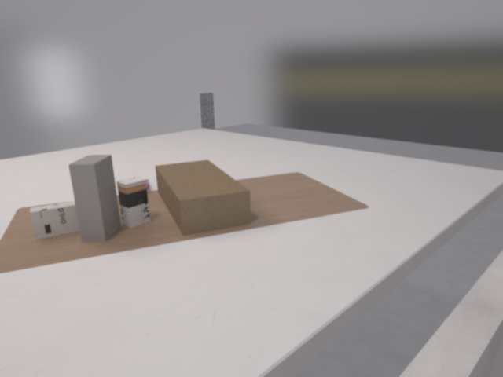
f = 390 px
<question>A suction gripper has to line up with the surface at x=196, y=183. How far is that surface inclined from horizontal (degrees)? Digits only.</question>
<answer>0</answer>
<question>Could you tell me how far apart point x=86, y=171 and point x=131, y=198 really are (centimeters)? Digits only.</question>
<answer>9</answer>
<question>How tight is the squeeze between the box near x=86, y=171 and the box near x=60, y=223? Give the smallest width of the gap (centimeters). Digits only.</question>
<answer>2</answer>
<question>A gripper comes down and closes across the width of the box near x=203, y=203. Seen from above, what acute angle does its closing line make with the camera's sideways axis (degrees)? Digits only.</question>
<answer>21</answer>
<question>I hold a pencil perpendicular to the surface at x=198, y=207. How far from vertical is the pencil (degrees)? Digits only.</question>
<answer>90</answer>
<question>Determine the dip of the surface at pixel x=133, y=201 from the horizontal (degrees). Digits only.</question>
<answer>90</answer>
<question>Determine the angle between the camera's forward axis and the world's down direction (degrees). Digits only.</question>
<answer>73</answer>
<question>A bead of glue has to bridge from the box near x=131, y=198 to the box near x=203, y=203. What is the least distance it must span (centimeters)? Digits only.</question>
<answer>4</answer>
